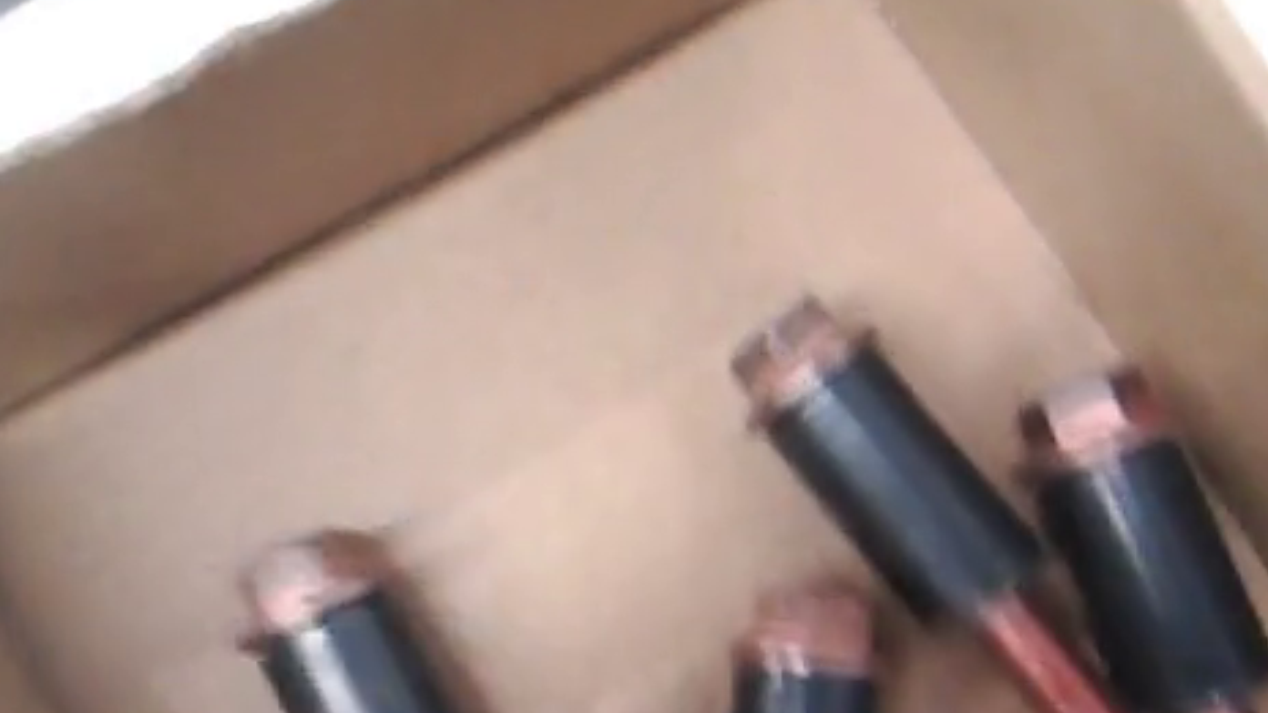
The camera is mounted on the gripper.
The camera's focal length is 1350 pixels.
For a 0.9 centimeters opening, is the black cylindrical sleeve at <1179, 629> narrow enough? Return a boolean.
False
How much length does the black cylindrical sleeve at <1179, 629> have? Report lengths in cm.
3.4 centimeters
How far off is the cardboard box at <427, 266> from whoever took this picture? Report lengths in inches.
7.4 inches
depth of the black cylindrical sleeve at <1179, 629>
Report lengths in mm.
176 millimeters
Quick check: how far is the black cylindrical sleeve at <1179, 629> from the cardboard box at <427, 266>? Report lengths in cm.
11.2 centimeters
